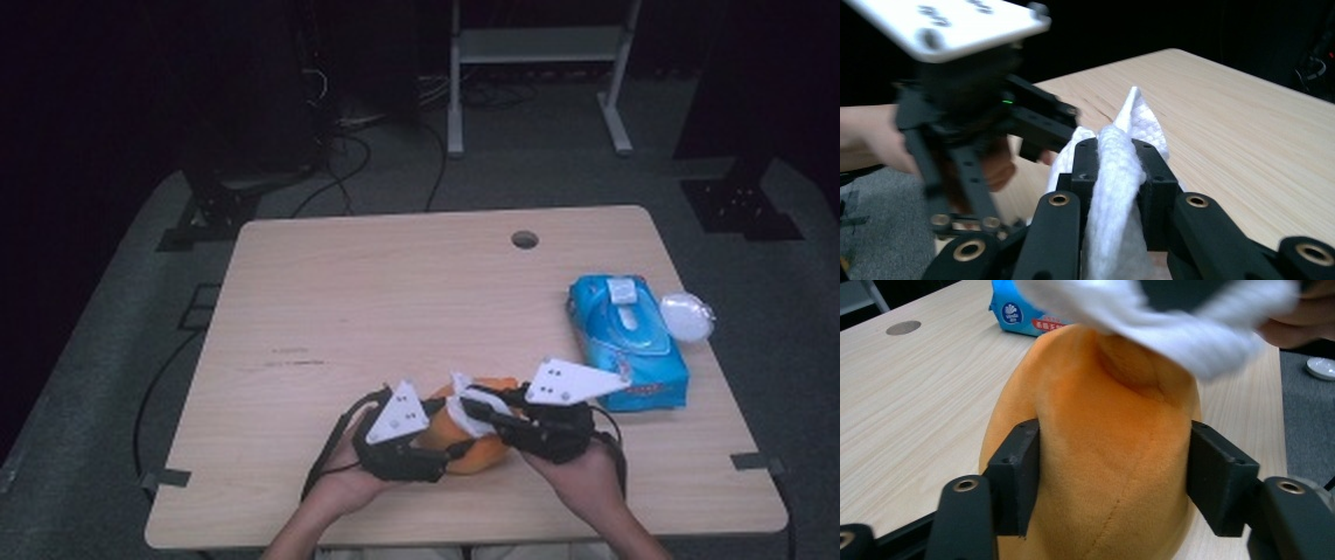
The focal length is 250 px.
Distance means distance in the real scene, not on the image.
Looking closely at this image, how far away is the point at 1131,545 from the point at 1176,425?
0.04m

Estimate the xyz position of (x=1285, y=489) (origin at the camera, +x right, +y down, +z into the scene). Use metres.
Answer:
(0.052, 0.018, 0.066)

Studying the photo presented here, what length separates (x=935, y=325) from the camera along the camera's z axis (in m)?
0.39

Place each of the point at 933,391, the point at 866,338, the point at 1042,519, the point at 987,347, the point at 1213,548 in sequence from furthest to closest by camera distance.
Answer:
the point at 866,338
the point at 987,347
the point at 933,391
the point at 1213,548
the point at 1042,519

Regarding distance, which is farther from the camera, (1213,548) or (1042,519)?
(1213,548)

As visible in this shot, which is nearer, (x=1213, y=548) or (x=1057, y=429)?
(x=1057, y=429)

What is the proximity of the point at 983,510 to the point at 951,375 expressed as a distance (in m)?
0.28

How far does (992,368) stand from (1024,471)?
0.26 m

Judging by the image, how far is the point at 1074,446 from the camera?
0.08 meters

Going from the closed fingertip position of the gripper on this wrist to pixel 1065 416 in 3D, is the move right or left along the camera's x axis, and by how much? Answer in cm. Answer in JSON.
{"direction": "left", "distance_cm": 1.7}

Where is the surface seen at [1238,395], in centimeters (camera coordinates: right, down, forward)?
(15.2, -2.4, 25.4)

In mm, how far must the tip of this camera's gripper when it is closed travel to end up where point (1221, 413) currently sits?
171

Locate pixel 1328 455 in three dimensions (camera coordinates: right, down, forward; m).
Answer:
(0.885, 0.130, 0.925)

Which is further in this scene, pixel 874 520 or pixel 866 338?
pixel 866 338

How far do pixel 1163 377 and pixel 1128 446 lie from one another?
0.02 metres

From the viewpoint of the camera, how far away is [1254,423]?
0.749 ft

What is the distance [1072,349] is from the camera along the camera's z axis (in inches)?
3.56

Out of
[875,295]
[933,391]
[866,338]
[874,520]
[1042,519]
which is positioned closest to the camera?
[1042,519]

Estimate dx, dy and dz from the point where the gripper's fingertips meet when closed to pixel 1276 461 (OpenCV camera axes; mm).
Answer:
(141, 25, 87)

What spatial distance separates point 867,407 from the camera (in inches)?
10.38

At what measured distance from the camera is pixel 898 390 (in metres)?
0.28

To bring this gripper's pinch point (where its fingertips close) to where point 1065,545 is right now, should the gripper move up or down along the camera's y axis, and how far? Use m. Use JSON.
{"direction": "down", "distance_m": 0.033}

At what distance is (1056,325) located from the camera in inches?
12.38

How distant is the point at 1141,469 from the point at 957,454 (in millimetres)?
190

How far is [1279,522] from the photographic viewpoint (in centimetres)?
5.6

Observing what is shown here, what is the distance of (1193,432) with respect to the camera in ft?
0.29
